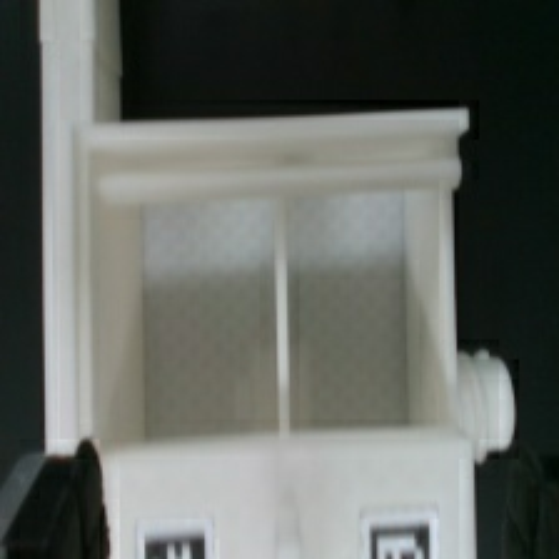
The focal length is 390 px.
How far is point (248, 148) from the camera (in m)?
0.137
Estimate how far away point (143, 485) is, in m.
0.132
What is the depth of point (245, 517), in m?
0.132
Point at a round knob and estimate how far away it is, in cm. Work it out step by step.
Position in the image: (482, 395)
Endpoints: (457, 406), (515, 406)
Size in the image = 515 − 457 = 58 px
Actual size ≈ 2.4 cm
Depth = focal length × actual size ÷ size in the image = 390 × 2.4 ÷ 58 = 16.1 cm
